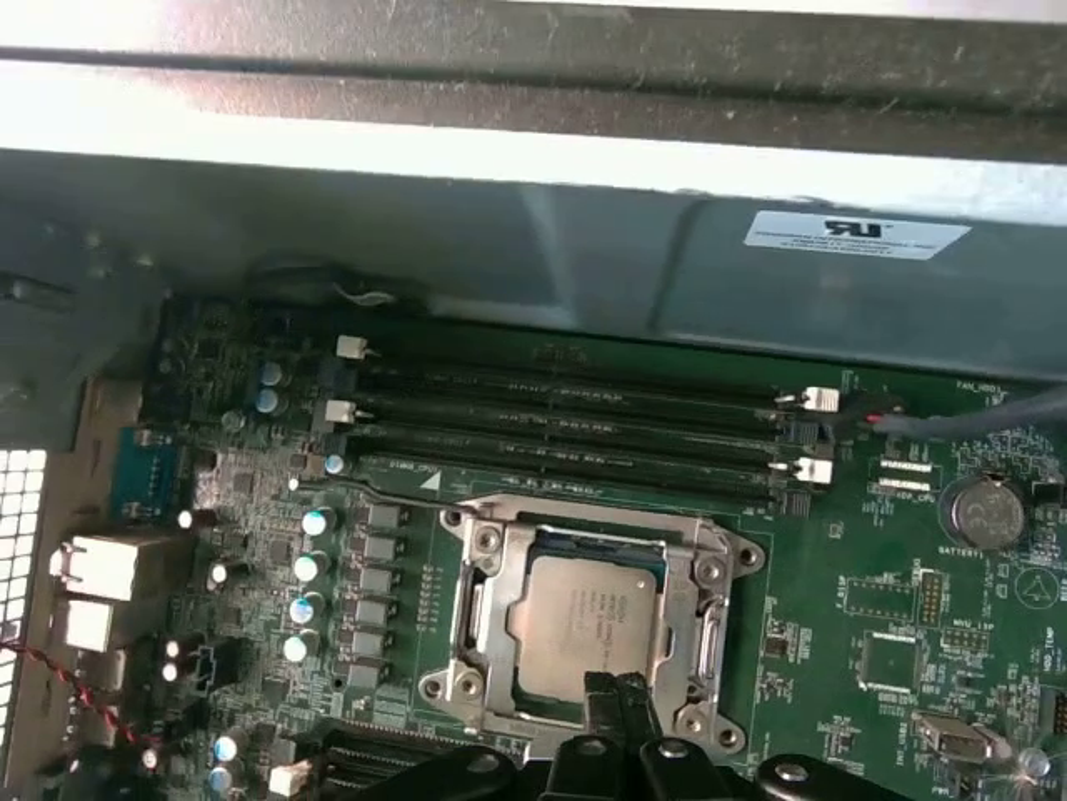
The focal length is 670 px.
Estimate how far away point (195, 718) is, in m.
0.218
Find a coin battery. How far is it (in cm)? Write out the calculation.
Position in the image: (979, 509)
Edge pixels: (949, 513), (1024, 513)
Size in pixels = 1024 - 949 = 75 px
Real size ≈ 2.1 cm
Depth = focal length × real size / size in pixels = 670 × 2.1 / 75 = 18.8 cm
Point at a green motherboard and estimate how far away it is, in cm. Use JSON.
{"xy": [901, 618], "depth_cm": 19.9}
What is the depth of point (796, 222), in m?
0.101
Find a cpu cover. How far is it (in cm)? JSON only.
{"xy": [712, 621], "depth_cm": 19.8}
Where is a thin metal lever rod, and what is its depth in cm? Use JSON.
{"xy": [367, 491], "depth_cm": 21.5}
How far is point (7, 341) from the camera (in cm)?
15.1
